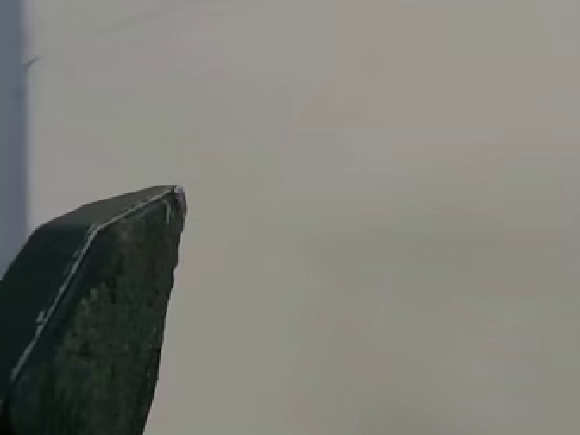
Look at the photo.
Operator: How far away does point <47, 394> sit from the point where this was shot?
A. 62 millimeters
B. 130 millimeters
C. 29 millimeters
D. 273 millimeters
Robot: A. 62 millimeters
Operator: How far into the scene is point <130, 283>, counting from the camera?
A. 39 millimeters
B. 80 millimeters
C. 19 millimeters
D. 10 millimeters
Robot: B. 80 millimeters
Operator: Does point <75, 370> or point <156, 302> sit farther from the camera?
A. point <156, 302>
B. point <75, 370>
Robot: A. point <156, 302>
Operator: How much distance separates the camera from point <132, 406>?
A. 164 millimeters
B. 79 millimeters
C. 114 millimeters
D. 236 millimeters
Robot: B. 79 millimeters
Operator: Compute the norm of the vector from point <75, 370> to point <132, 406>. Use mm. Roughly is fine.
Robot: 15 millimeters
